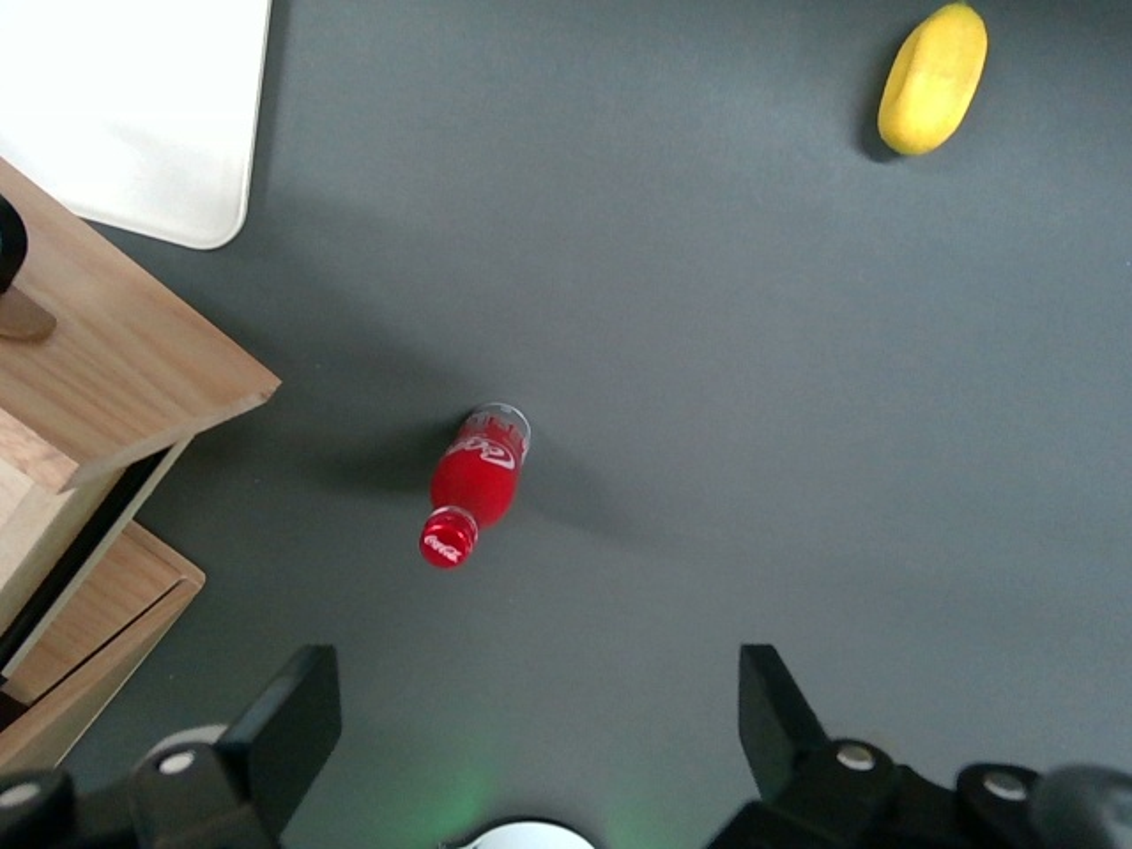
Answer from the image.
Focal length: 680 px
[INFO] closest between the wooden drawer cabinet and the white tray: the wooden drawer cabinet
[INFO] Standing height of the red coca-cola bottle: 18.7cm
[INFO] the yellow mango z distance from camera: 42.2cm
